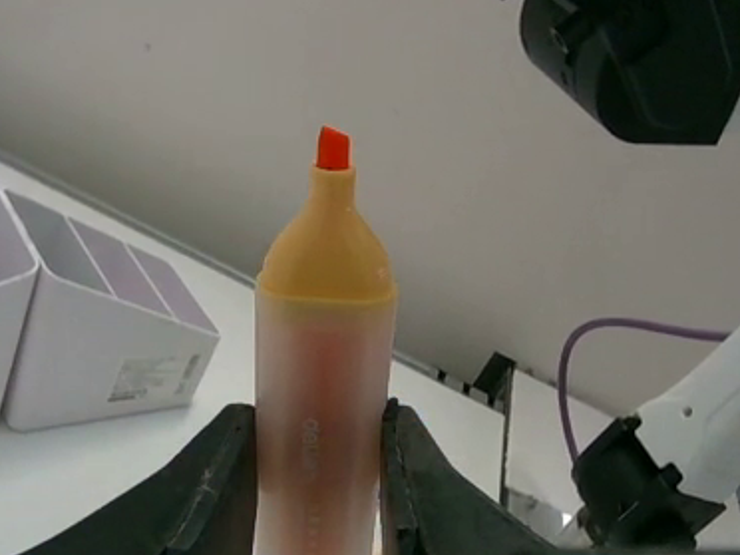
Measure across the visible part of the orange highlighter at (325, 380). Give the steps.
Physical size ≈ 2.3 cm
Edges: (257, 380), (386, 380)
Size in the image = 386 - 257 = 129 px
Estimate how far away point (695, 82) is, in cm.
26.1
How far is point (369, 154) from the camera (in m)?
0.770
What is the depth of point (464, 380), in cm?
87.6
